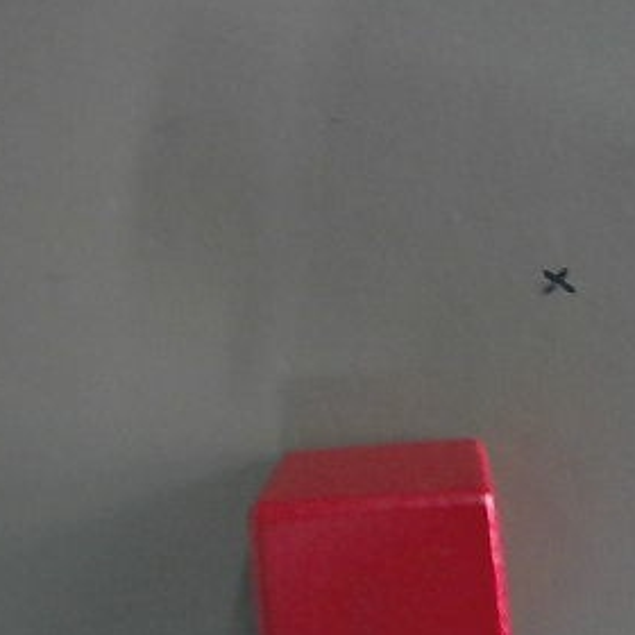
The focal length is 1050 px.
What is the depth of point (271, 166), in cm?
26.5
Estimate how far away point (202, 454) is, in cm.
26.6
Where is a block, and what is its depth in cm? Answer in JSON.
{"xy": [373, 538], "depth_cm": 21.0}
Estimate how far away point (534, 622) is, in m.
0.258
